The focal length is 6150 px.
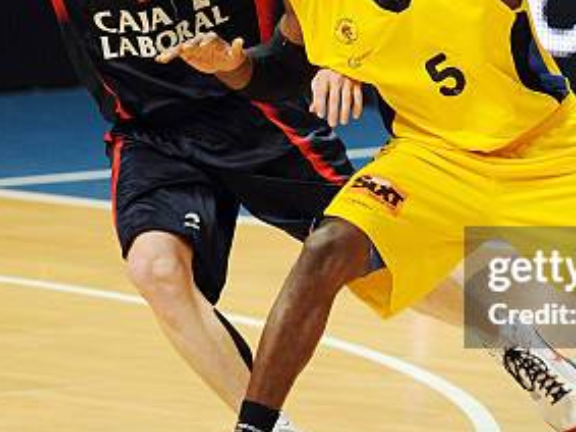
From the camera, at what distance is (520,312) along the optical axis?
17.9m

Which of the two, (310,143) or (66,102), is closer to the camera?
(310,143)

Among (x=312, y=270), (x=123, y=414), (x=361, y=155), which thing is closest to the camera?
(x=312, y=270)

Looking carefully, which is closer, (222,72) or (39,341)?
(222,72)

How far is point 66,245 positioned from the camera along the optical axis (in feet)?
76.2

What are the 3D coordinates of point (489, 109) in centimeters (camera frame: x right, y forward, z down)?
(51, 1569, -27)

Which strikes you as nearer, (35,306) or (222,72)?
(222,72)

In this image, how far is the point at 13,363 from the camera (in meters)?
19.4

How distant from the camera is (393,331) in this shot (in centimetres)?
2032

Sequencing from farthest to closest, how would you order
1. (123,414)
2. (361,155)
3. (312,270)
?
(361,155) → (123,414) → (312,270)

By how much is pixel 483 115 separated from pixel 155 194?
3.97 feet

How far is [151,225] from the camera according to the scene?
16303 mm

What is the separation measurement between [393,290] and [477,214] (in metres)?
0.29

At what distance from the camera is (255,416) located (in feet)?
50.2

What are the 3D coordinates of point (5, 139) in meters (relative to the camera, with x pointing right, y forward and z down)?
(-1.29, 28.00, -0.35)

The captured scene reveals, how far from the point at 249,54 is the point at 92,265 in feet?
22.1

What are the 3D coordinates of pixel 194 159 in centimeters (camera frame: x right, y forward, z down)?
(-26, 1683, -15)

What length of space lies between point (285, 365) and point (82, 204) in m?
9.71

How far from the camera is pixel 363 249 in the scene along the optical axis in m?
15.4

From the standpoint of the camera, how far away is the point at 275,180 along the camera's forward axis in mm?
16939

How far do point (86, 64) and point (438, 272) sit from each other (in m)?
1.89

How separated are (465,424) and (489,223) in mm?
2173

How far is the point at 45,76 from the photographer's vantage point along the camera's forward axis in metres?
30.5
